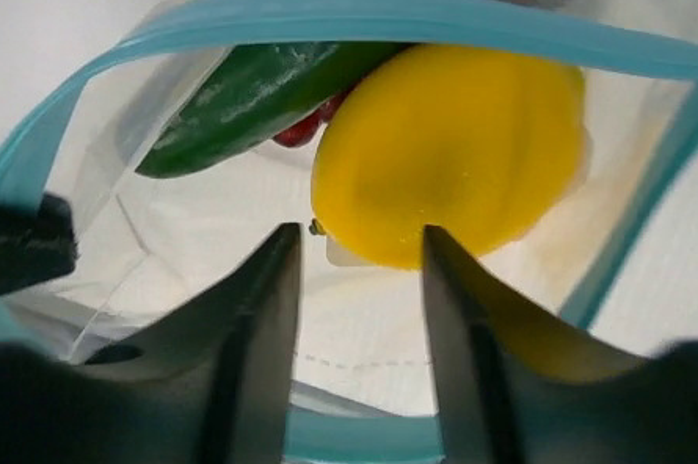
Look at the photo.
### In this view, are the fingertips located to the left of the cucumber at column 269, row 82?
No.

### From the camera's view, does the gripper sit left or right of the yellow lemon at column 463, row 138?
left

